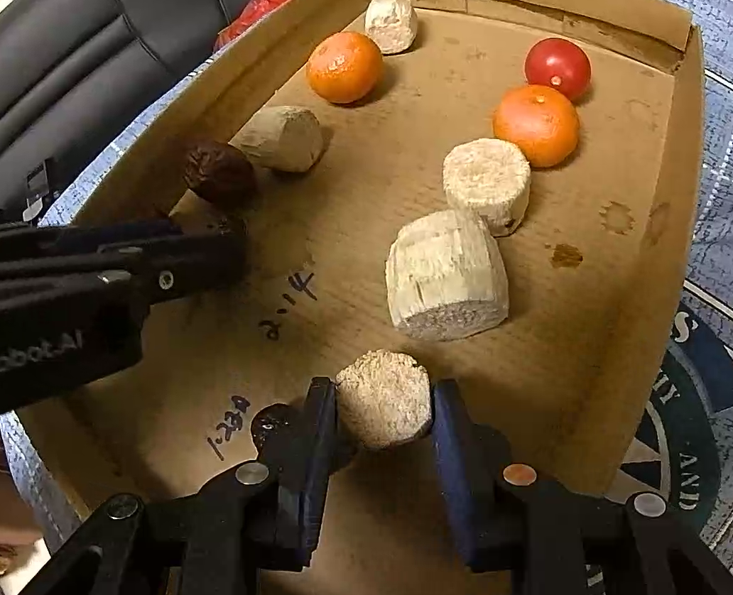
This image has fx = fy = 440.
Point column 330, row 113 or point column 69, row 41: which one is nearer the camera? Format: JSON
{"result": "point column 330, row 113"}
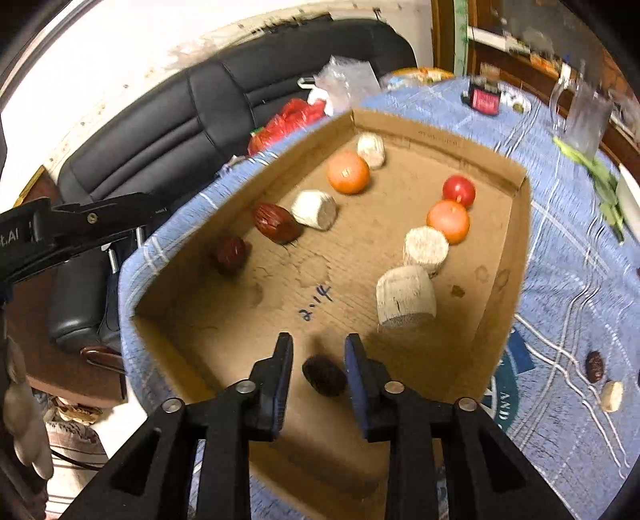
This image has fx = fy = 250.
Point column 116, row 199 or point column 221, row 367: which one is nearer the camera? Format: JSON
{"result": "point column 116, row 199"}
